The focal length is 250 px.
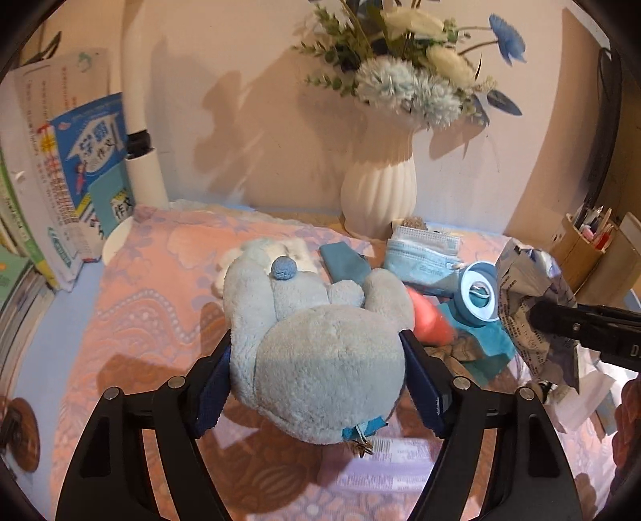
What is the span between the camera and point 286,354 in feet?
0.283

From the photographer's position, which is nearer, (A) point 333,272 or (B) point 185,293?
(B) point 185,293

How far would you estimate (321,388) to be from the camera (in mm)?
78

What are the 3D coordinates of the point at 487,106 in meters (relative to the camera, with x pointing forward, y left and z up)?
(0.230, -0.244, 0.230)

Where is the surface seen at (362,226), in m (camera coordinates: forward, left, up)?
(0.286, -0.054, 0.049)

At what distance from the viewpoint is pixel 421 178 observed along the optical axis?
32.7 cm

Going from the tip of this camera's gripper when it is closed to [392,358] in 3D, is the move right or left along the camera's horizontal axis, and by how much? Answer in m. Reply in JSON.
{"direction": "right", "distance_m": 0.030}

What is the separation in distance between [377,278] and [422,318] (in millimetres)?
77

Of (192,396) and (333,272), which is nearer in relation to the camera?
(192,396)

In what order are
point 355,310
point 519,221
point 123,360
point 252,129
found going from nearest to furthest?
point 355,310, point 123,360, point 252,129, point 519,221

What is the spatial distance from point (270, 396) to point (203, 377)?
0.082ft

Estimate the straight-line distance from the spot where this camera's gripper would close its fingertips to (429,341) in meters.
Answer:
0.101

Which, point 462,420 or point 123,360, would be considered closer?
point 462,420

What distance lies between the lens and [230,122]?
274 mm

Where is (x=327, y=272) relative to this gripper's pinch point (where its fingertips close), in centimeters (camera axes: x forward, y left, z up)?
(12.3, -1.2, 3.0)

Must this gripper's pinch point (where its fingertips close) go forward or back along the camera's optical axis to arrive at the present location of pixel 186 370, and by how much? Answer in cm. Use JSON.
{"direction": "forward", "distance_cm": 2.9}

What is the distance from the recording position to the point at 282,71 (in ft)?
0.748

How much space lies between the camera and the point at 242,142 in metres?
0.295

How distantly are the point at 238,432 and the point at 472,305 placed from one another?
245mm

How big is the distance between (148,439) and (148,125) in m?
0.385

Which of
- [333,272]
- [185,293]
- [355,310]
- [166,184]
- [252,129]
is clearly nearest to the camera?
[355,310]

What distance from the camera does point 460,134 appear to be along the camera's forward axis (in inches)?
10.73

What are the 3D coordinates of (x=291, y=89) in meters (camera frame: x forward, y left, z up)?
(0.246, 0.032, 0.221)

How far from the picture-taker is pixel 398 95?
6.61 inches

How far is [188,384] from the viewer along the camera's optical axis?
2.75 inches

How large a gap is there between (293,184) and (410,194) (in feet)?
0.548

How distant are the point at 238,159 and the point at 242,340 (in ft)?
0.971
